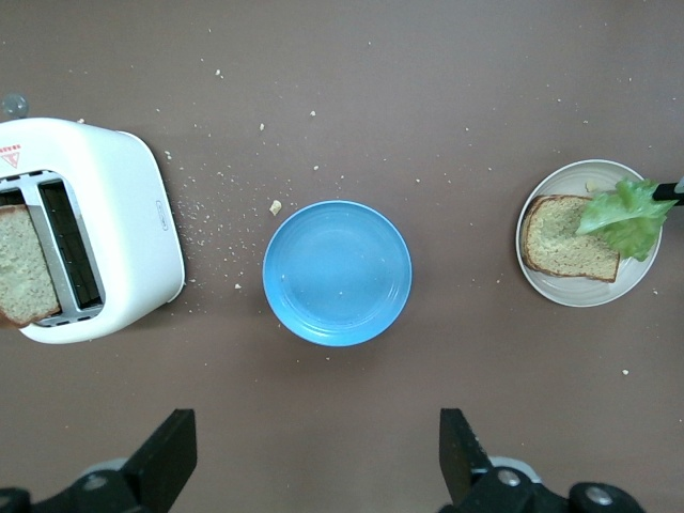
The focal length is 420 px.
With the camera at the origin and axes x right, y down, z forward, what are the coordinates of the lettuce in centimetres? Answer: [34.8, -5.5, 51.0]
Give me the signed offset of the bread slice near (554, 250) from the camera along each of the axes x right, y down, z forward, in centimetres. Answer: [27.7, -1.4, 54.7]
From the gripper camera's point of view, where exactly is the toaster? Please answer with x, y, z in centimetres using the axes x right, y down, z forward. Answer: [-24.5, -7.3, 39.2]
